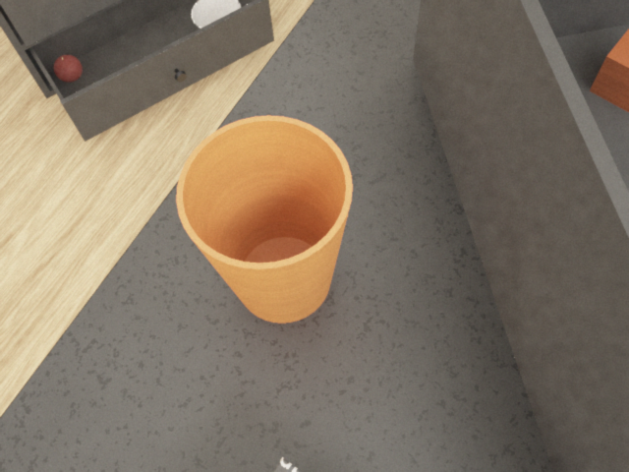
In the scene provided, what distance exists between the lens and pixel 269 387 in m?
0.39

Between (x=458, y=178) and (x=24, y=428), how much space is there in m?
0.30

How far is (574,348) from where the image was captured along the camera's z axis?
0.994 feet

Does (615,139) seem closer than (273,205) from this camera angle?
No

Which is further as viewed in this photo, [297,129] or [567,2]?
[567,2]

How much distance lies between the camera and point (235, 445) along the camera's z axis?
14.83 inches

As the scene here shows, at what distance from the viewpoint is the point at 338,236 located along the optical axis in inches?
12.62

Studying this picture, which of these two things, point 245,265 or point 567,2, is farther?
point 567,2

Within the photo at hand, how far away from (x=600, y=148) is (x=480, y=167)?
13.4cm

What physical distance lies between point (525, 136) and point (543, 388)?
134 mm

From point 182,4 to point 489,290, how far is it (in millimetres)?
1543

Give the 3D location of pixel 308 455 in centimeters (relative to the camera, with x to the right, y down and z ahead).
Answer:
(-0.3, 12.0, 37.3)

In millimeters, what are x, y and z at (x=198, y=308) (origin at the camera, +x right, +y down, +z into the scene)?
(-71, 44, 413)

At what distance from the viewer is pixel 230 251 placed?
0.40 m

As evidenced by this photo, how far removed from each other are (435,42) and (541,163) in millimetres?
155

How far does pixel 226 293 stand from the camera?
41.7 centimetres

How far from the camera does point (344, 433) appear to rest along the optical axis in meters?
0.38

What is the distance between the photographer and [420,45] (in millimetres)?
462

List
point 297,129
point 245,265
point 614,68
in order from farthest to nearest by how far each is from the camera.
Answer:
1. point 614,68
2. point 297,129
3. point 245,265

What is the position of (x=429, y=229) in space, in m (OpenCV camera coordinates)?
(0.073, -0.004, 0.430)

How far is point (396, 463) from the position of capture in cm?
36.9

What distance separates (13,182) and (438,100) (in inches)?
53.41

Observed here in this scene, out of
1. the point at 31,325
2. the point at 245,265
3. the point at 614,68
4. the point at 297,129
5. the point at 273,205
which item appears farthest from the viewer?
the point at 31,325
